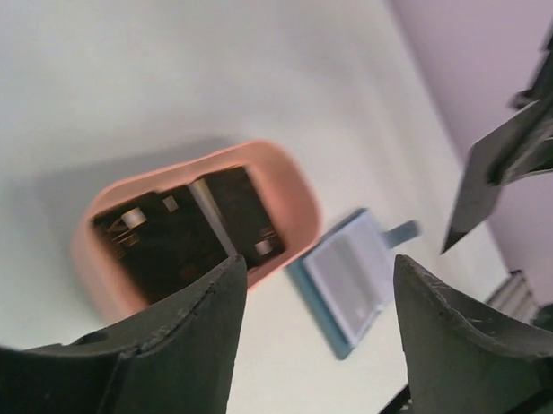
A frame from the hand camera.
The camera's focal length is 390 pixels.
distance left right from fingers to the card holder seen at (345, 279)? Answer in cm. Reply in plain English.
That's 2.4 cm to the right.
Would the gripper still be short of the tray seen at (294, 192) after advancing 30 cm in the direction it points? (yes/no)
no
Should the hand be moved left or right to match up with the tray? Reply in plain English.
Left!
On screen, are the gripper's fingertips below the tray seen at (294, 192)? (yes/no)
Yes.
